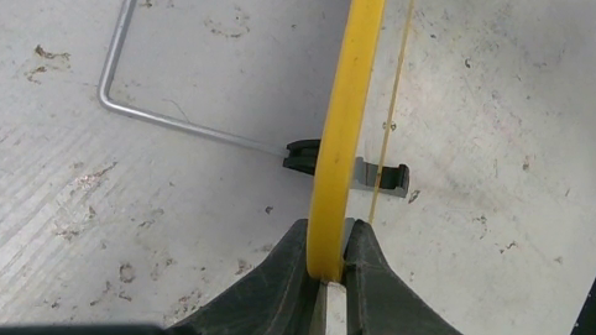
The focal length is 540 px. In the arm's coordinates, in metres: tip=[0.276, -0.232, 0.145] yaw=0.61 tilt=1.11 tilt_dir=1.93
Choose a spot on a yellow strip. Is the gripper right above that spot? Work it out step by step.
Yellow strip: pixel (334, 166)
Where the gripper would land: (221, 245)
Error right in the picture ≈ -0.025 m (as if seen from straight overhead; perspective puts the point's pixel right of the landing spot)
Error up in the picture ≈ 0.008 m
Picture right, in the arm's axes = (cos(yaw), sin(yaw)) = (cos(0.61), sin(0.61)) = (0.820, 0.573)
Picture up, in the arm's axes = (-sin(yaw), cos(yaw)) = (-0.573, 0.820)
Move = error right × picture right + error up × picture up = -0.025 × (0.820, 0.573) + 0.008 × (-0.573, 0.820) = (-0.025, -0.008) m
Target = tip + move = (0.276, -0.232) + (-0.025, -0.008) = (0.251, -0.240) m
Distance to move = √((-0.025)² + (-0.008)²) = 0.026 m
Lined up (within 0.02 m)? 0.026 ≥ 0.02, so no
